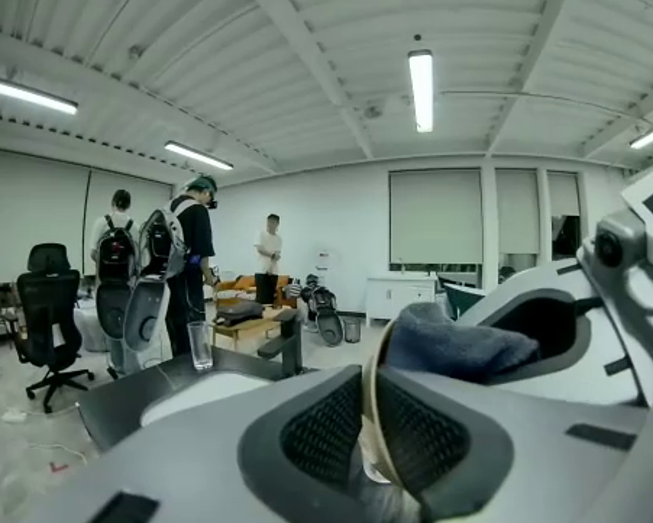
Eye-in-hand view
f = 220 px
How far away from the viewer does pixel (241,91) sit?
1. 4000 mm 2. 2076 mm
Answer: 2. 2076 mm
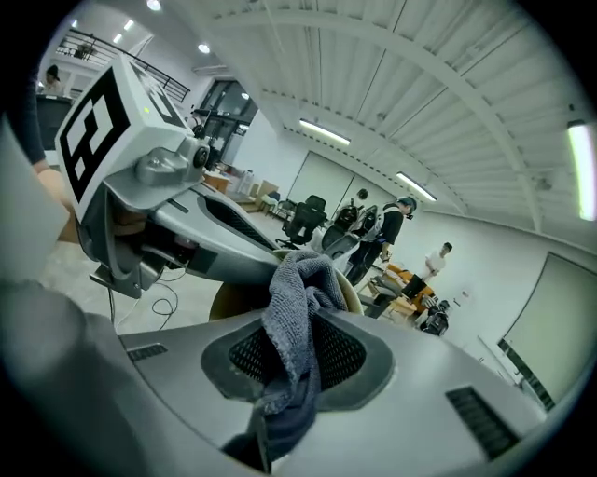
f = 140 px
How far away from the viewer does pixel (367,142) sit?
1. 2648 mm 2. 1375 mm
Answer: 1. 2648 mm
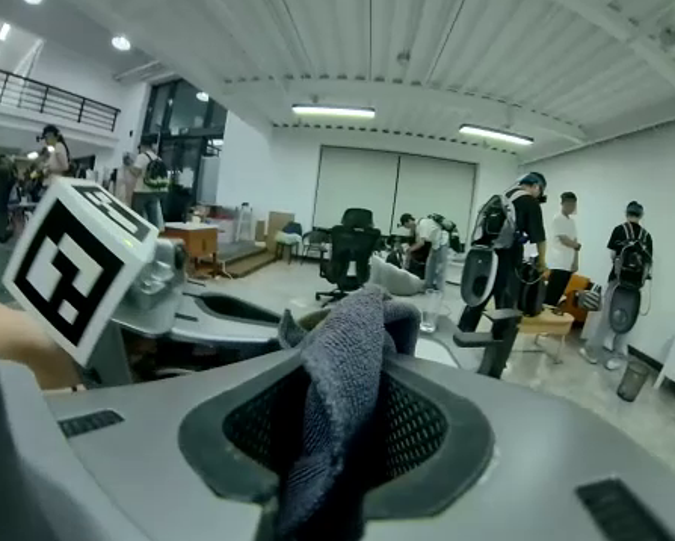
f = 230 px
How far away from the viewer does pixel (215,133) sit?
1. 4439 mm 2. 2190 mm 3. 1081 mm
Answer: 1. 4439 mm
